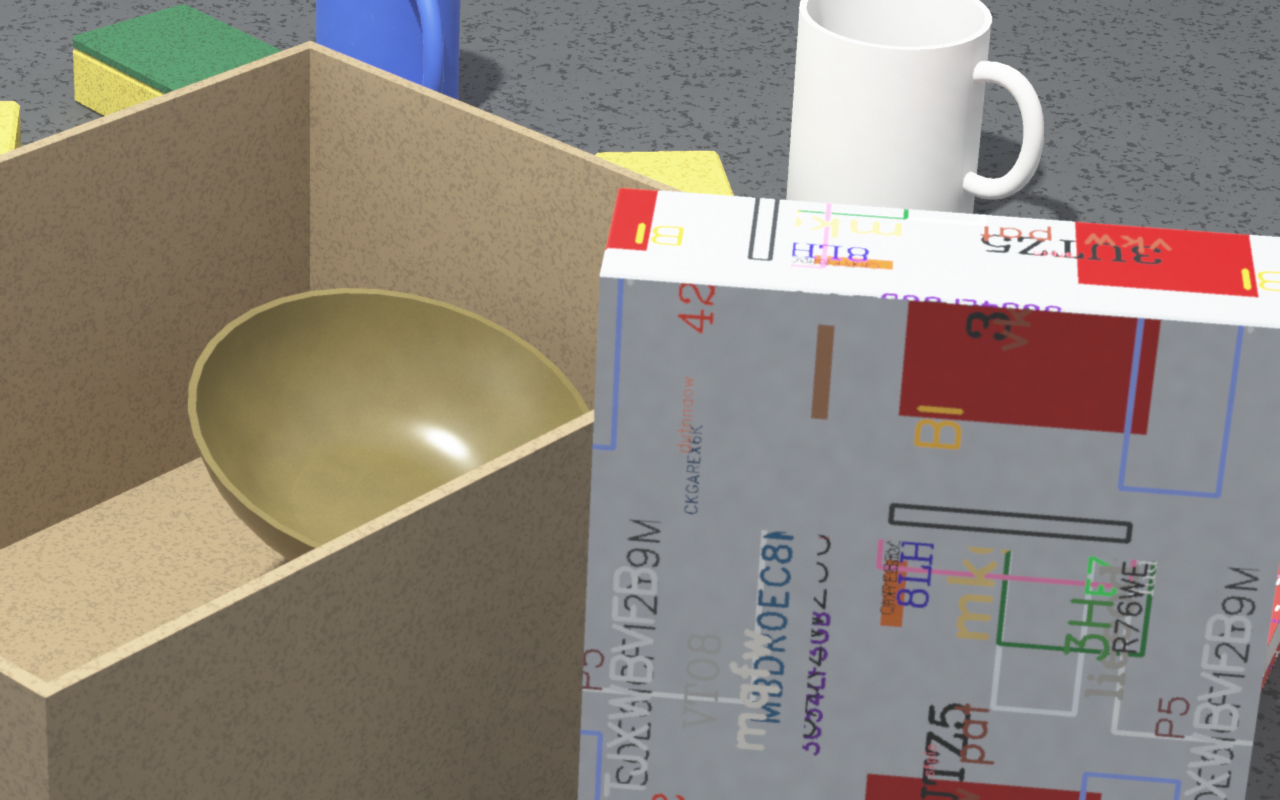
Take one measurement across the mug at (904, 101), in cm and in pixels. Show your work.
Physical size: about 11.8 cm
Opposite edges: (794, 94), (1041, 111)
Size in pixels = sqrt((1041 - 794)^2 + (111 - 94)^2) = 248 px
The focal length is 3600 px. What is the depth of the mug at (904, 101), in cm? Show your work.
Distance from the camera = focal length * physical size / size in pixels = 3600 * 11.8 / 248 = 171.3 cm
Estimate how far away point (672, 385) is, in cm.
102.5
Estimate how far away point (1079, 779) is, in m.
1.08
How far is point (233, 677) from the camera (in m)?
1.10
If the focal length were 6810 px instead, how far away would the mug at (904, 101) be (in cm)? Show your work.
Distance from the camera = focal length * physical size / size in pixels = 6810 * 11.8 / 248 = 324.0 cm
